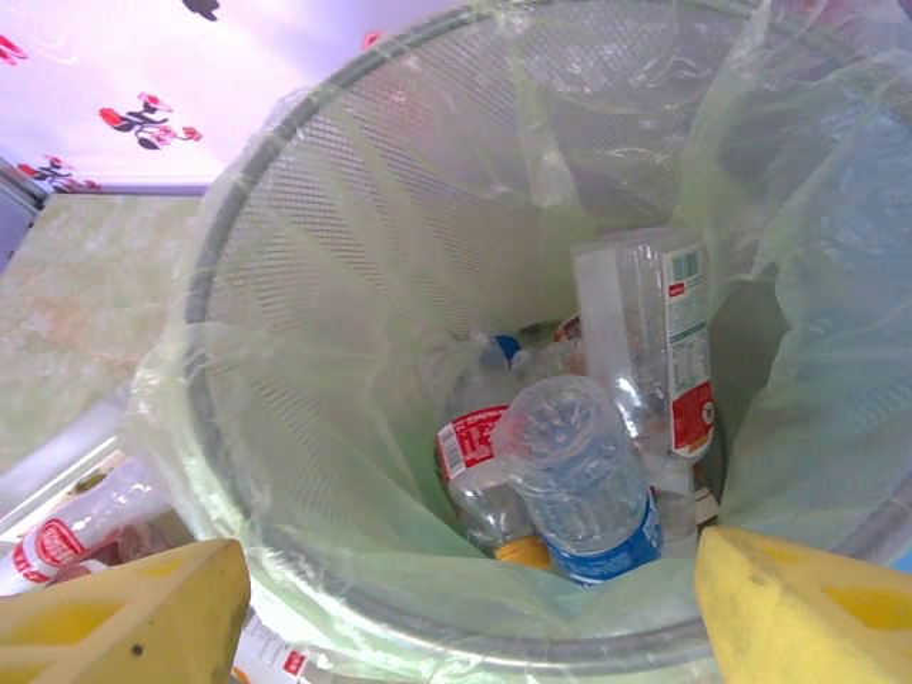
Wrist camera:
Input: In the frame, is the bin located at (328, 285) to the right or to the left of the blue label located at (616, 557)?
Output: left
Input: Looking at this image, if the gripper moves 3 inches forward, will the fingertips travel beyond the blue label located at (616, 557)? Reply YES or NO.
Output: NO
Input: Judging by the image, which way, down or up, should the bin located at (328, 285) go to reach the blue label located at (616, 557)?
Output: down
